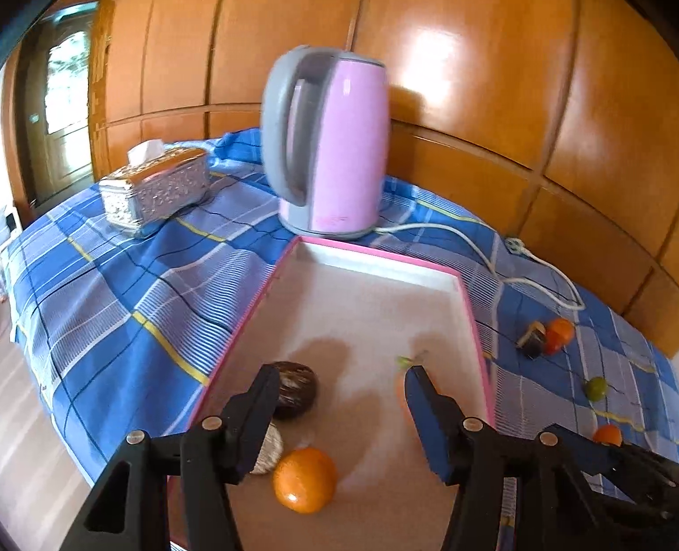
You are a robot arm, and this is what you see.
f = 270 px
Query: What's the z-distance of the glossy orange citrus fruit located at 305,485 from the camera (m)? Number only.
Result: 0.107
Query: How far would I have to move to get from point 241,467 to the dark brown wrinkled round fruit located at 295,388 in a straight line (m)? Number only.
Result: 0.103
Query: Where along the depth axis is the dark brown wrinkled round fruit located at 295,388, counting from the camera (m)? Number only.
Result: 0.160
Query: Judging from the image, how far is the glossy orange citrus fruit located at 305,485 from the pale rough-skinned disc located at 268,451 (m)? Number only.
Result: 0.028
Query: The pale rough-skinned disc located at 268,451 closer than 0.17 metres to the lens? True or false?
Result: true
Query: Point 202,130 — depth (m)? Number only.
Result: 0.599
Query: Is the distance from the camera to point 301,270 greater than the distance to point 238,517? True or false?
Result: true
